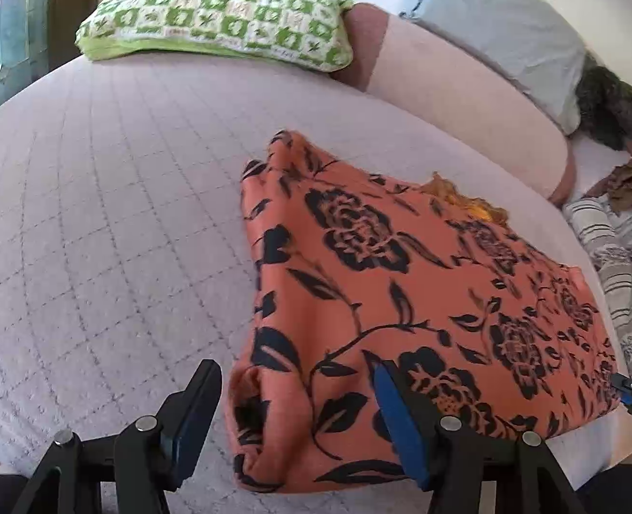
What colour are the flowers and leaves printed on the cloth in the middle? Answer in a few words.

Black or very dark

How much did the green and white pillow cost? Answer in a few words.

Can't tell from the photo

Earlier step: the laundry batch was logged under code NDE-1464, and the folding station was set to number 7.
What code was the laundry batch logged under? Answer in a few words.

NDE-1464

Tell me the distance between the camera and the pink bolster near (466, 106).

About 59.8 cm from the camera.

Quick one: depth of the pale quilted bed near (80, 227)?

It's 16.4 cm away.

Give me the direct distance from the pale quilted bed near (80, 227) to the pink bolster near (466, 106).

My estimate is 77.6 cm.

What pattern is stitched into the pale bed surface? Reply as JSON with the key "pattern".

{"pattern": "crossing diagonal lines forming diamonds"}

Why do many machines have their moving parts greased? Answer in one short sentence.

Grease reduces friction and wear between the moving parts.

